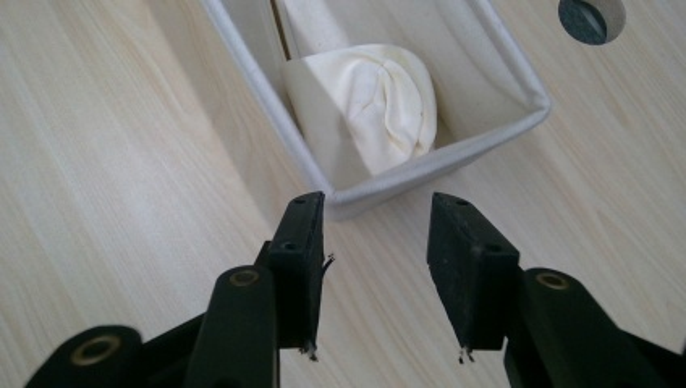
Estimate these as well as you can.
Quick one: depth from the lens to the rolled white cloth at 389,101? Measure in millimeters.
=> Estimated at 195 mm.
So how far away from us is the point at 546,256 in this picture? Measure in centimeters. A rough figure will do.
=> It's roughly 23 cm from the lens.
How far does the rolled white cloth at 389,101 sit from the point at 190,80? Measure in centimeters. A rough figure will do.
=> About 14 cm apart.
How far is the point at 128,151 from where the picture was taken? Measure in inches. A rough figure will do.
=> It's roughly 9 in from the lens.
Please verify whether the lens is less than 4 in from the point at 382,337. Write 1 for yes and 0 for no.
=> 0
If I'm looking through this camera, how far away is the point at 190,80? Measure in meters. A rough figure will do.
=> It's roughly 0.24 m from the lens.
